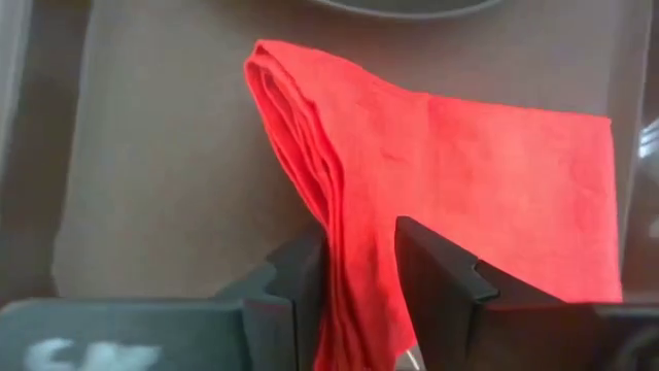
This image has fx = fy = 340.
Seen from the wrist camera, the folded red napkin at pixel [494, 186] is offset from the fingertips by 2.8 inches right.
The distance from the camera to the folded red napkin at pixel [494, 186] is 6.5 inches.
